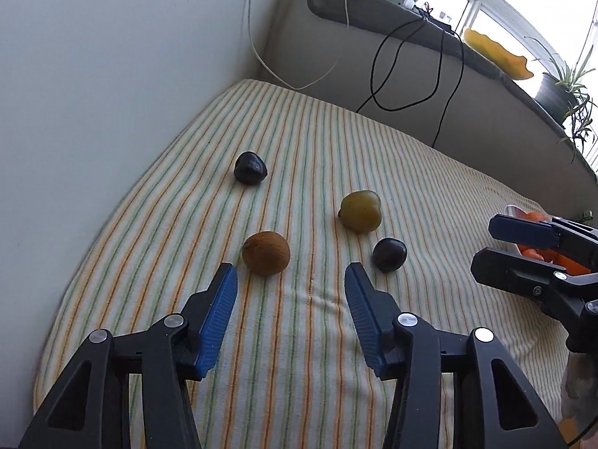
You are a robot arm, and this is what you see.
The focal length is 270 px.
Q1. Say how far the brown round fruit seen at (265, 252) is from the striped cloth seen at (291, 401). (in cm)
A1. 8.0 centimeters.

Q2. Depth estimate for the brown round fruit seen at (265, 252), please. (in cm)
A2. 14.1 centimeters.

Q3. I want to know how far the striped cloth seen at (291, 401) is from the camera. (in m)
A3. 0.101 meters.

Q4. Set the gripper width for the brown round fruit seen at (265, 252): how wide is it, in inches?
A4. 1.0 inches.

